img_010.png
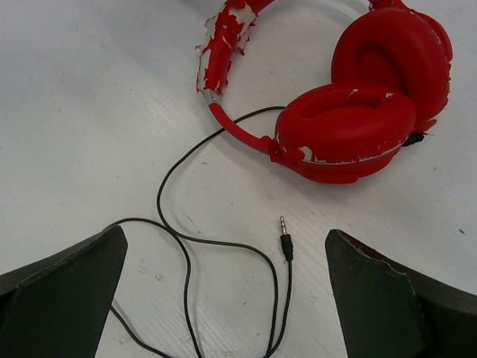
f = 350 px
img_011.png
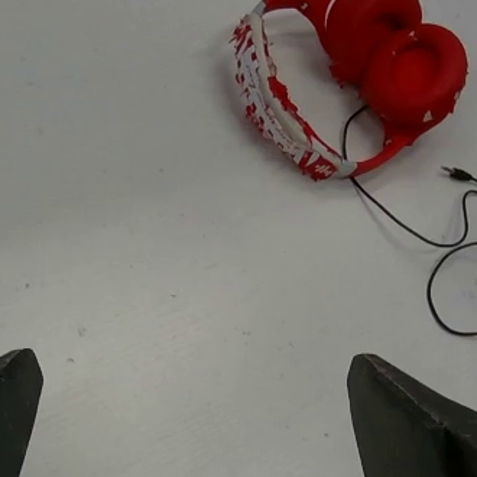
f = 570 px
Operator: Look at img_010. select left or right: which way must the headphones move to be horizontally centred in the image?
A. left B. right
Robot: A
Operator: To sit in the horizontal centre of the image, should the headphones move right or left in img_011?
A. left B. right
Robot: A
